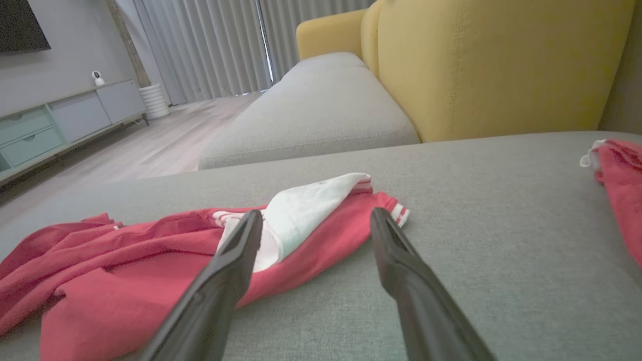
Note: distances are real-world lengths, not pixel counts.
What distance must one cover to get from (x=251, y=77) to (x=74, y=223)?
375.2 centimetres

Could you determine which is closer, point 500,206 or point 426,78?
point 500,206

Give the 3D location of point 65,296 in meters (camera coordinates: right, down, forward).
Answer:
(-0.197, 0.089, 0.191)

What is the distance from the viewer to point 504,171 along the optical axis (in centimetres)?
30.2

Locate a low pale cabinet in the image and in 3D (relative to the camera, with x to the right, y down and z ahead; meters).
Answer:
[44,130], at (-2.017, -0.369, 1.853)

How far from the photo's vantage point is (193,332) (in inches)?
2.32

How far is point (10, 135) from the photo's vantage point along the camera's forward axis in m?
1.64

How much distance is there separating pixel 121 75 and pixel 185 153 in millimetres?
2044

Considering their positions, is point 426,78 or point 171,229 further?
point 426,78

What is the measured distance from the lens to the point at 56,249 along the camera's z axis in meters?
0.22

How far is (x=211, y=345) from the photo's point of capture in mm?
62

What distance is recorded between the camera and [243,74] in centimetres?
364.0

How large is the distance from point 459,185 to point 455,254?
10.5 centimetres

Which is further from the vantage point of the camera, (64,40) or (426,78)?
(64,40)

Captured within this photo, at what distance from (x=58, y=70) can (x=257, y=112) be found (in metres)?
2.68

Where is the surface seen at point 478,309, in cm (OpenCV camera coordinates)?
(10.0, 8.2, 16.7)

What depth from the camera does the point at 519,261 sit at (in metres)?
0.19

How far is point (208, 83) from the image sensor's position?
12.219 ft
